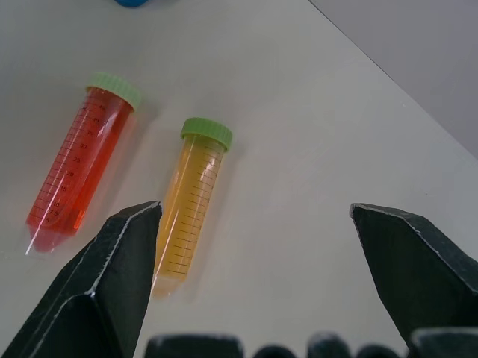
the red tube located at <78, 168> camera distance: 0.178m
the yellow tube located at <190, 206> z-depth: 0.193m
